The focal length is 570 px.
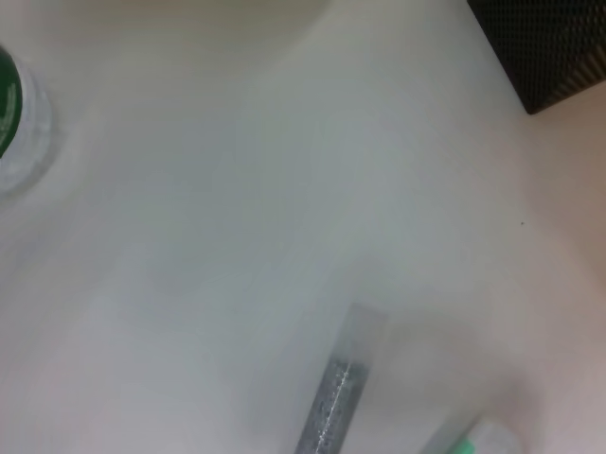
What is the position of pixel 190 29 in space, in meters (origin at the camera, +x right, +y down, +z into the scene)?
(-0.046, -0.078, 0.226)

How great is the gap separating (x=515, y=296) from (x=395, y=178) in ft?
0.20

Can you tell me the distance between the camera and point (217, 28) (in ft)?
0.74

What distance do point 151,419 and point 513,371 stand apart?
0.424 ft

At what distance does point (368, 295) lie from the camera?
0.683 feet

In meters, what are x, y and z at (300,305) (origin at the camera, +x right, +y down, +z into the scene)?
(-0.003, 0.028, 0.209)

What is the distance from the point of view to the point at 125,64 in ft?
0.74

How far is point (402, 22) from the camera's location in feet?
0.72

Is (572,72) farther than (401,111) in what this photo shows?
No

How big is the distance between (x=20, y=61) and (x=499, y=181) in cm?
17.9

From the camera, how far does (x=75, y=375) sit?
0.21 m

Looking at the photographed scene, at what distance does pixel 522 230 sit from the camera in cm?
20.7

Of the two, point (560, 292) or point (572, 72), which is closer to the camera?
point (572, 72)

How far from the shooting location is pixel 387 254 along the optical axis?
0.687 ft

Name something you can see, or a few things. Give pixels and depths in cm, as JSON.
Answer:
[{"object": "grey stick", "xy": [336, 403], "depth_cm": 19.7}, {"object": "pen holder", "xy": [548, 46], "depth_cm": 17.7}, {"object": "bottle cap", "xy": [14, 113], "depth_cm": 19.1}]

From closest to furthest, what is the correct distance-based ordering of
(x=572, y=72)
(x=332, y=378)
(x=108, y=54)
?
(x=572, y=72) → (x=332, y=378) → (x=108, y=54)

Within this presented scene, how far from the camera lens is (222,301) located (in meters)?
0.21

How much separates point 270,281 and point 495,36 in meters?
0.12
